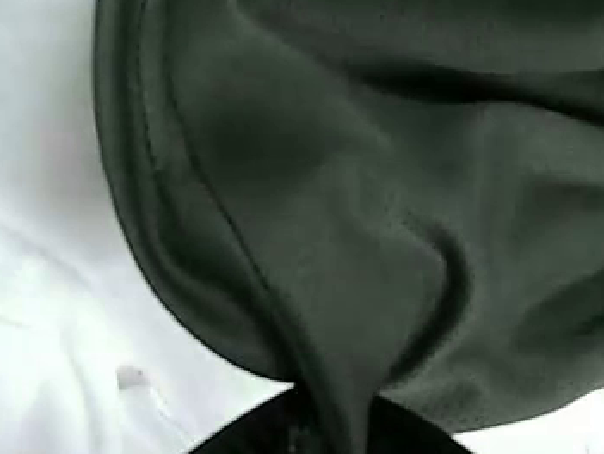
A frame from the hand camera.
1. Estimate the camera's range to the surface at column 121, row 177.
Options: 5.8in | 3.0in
5.8in
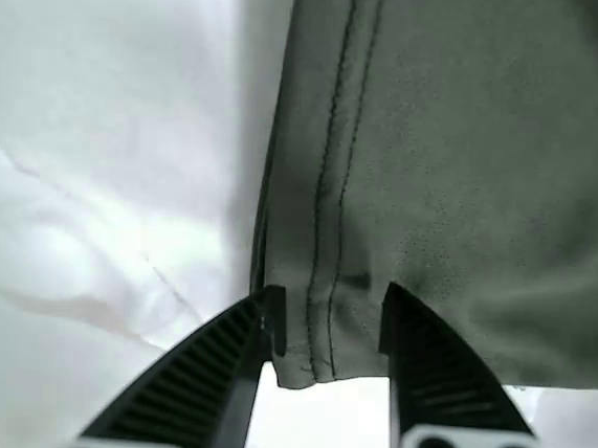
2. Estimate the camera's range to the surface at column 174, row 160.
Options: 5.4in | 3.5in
5.4in
